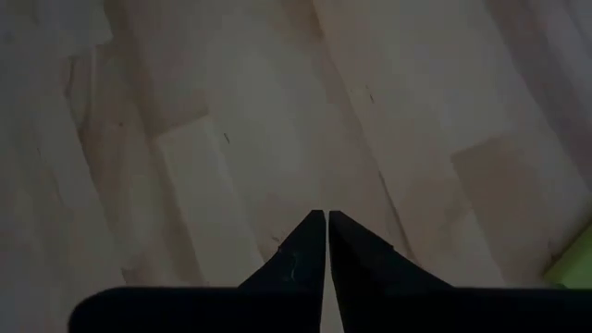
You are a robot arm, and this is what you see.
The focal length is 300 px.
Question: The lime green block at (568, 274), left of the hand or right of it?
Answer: right

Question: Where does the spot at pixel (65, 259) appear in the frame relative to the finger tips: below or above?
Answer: below

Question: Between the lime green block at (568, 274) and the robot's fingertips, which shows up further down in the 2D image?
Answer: the lime green block at (568, 274)

